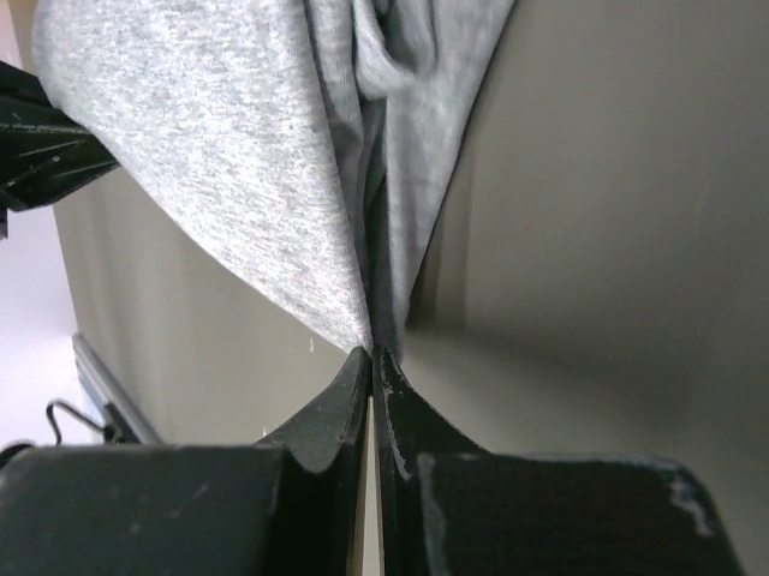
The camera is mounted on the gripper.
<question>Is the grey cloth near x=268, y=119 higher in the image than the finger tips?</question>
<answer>yes</answer>
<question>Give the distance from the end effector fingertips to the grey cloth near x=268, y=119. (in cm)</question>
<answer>~7.7 cm</answer>
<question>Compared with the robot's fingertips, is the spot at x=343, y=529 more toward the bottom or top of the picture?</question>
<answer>bottom</answer>
